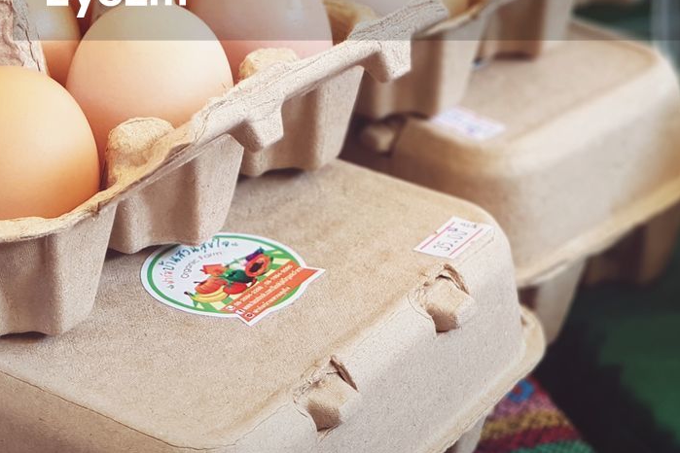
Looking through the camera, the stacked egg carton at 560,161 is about 22 inches away.
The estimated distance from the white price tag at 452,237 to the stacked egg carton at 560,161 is 3 inches.
